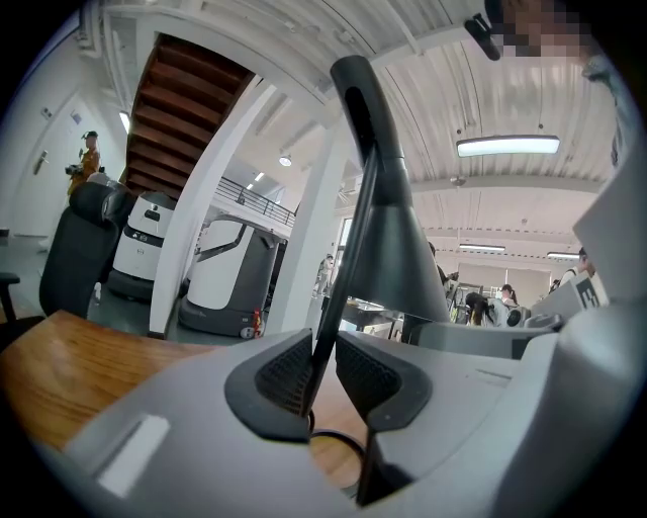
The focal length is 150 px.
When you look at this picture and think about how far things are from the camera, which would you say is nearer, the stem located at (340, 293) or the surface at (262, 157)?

The stem located at (340, 293) is nearer.

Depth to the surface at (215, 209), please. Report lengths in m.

About 5.286 m from the camera.

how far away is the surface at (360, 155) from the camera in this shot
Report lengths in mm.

Its depth is about 133 mm.

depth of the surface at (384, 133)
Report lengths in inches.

Approximately 4.2 in.

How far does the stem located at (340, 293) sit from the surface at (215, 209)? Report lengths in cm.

703.0 cm

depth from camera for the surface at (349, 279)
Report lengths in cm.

The camera is 10.3 cm from the surface at (349, 279).

